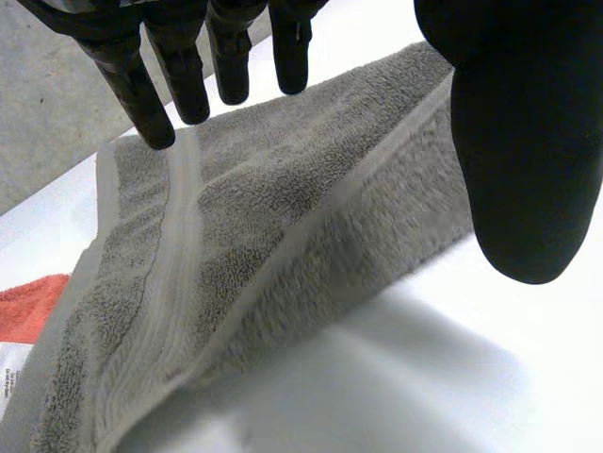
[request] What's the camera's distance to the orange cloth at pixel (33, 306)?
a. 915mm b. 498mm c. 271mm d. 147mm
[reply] c
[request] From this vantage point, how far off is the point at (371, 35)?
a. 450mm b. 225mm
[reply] a
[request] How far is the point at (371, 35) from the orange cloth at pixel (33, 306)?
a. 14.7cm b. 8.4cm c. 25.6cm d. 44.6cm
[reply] d
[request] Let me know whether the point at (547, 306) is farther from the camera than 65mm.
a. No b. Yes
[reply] b
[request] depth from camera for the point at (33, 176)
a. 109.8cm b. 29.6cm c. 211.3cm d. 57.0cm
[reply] d
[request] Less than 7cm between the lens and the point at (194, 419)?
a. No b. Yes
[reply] a
